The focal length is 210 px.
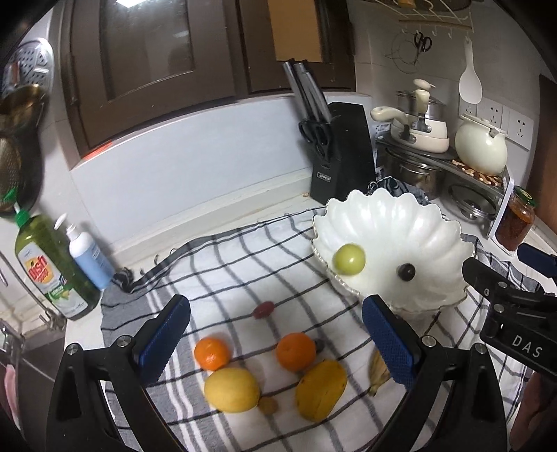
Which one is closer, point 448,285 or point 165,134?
point 448,285

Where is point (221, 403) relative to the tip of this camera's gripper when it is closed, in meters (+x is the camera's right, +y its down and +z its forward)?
(-0.055, 0.136, 0.034)

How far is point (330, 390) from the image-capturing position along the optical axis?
175 millimetres

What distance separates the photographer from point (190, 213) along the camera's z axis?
0.438m

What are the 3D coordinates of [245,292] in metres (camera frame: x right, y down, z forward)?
(-0.048, 0.090, 0.330)

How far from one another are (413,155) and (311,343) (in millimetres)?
491

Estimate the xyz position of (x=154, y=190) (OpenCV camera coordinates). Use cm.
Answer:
(-24.5, -9.3, 37.5)

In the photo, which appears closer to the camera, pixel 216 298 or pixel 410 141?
pixel 216 298

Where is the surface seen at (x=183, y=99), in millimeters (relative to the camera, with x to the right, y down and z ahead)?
(-181, -268, 330)

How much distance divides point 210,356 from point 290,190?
0.416 m

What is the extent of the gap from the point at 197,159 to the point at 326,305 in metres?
0.357

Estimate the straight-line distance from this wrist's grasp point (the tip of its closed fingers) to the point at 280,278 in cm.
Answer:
21.7

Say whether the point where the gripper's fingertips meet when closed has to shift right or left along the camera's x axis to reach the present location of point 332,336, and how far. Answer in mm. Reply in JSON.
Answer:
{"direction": "right", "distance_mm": 76}

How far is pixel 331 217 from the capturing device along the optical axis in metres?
0.376

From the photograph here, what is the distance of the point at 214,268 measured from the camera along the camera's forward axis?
37.7 centimetres

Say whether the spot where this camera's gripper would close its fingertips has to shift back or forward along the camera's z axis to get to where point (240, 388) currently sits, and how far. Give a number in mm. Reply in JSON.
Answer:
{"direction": "forward", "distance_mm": 44}

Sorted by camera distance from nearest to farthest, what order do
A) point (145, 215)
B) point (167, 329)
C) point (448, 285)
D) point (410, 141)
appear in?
point (167, 329)
point (448, 285)
point (145, 215)
point (410, 141)

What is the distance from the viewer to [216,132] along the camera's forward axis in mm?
378

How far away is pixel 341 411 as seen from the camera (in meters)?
0.174

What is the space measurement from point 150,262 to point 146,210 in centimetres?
11.2

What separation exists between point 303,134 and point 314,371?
429 millimetres

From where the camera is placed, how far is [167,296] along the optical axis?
33.0 centimetres

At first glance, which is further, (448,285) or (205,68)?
(205,68)

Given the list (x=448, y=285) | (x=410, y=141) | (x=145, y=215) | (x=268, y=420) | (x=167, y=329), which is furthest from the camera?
(x=410, y=141)

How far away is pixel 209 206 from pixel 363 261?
33.3cm

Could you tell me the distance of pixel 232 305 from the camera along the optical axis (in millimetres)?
313

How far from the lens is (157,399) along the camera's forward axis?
0.623ft
